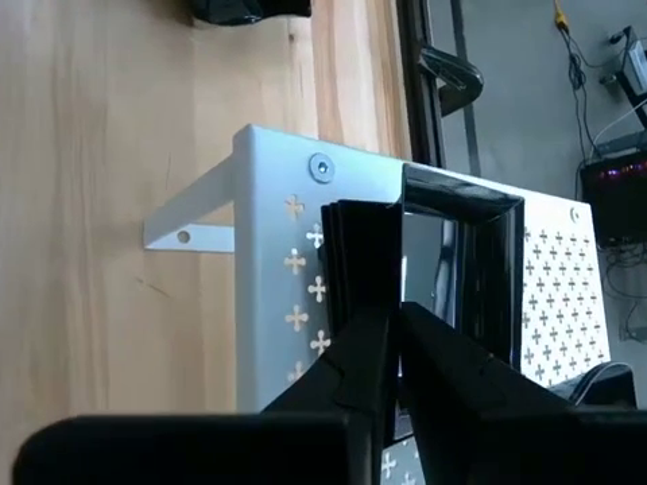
At what distance from the camera does the surface at (364, 177) appear (inches)? -> About 5 inches.
Which one is closer up, the surface at (467, 213) or the surface at (93, 259)? -> Pretty sure it's the surface at (467, 213).
Guess how far the surface at (642, 179) is from the lens. In inches, please. -> Somewhere near 88 inches.
From where the camera is, is the surface at (244, 152) the more distant one compared to the surface at (565, 73)? (yes/no) -> No
Determine whether the surface at (14, 213) is located at a distance greater than 3.8 inches from the camera. (yes/no) -> Yes
Could you tell me how far apart the surface at (565, 73) and the surface at (14, 213) really are (inches)? -> That's roughly 121 inches.
